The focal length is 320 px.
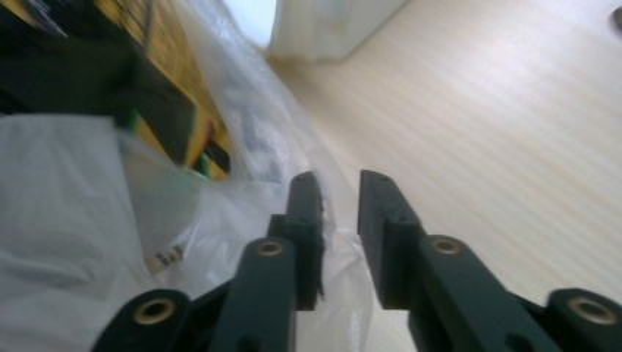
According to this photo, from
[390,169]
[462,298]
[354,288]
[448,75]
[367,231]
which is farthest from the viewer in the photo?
[448,75]

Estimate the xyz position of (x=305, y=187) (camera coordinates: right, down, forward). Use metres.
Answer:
(-0.001, 0.003, 0.097)

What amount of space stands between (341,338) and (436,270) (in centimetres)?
11.9

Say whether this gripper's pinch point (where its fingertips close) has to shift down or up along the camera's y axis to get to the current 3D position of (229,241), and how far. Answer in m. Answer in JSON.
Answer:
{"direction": "down", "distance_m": 0.030}

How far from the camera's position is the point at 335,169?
7.90 inches

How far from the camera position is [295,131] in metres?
0.204

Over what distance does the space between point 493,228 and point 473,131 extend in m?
0.065

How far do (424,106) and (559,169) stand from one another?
0.302 ft

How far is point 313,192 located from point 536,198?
168 mm

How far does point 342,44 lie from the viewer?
0.215 metres

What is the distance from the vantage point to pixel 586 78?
0.227m

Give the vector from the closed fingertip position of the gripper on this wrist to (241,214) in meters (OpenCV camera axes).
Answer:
(-0.049, 0.016, 0.072)

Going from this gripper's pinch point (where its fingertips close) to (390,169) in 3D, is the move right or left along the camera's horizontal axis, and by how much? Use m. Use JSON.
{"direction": "right", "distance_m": 0.042}

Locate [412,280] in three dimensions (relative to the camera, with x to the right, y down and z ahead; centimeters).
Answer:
(2.4, 2.4, 7.4)

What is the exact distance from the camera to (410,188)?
7.69 inches

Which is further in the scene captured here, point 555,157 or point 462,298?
point 555,157

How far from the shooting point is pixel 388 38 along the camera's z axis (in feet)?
0.801

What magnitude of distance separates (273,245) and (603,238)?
20.9cm

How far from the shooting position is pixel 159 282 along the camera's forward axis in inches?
6.63

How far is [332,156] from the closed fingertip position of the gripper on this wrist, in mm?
94

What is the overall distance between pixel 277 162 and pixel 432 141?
0.101 metres

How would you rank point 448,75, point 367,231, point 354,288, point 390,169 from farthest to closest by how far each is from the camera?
point 448,75
point 390,169
point 354,288
point 367,231

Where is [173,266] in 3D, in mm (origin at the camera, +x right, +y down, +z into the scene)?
(-74, 49, 173)

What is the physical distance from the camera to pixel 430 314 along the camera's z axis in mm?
65

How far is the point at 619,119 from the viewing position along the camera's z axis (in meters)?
0.213

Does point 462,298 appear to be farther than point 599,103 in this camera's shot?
No
